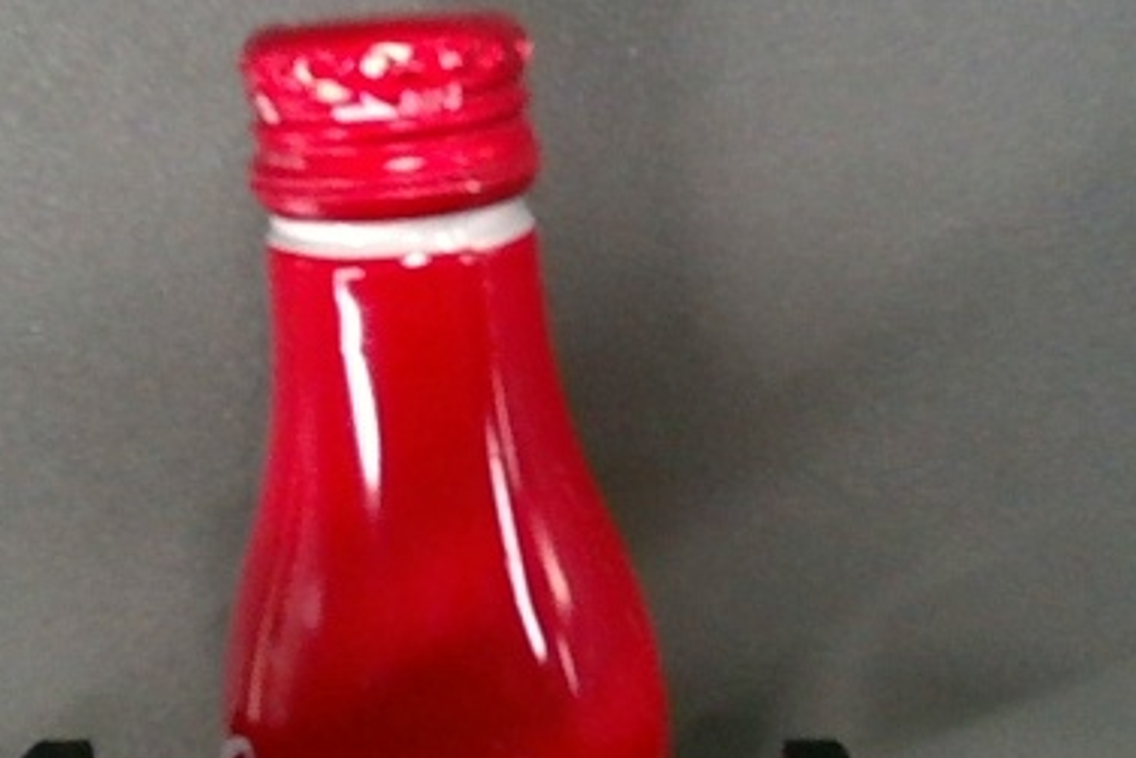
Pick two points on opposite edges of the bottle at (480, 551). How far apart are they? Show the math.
Actual span: about 4.0 cm
Edge pixels: (249, 551), (623, 551)
Span in pixels = 623 - 249 = 374 px
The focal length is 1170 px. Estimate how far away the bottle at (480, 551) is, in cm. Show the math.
Depth = focal length * actual span / span in pixels = 1170 * 4.0 / 374 = 12.5 cm
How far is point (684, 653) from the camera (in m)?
0.158
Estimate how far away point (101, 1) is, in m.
0.134
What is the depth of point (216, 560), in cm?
15.5
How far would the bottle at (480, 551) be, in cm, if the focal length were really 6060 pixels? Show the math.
Depth = focal length * actual span / span in pixels = 6060 * 4.0 / 374 = 64.8 cm
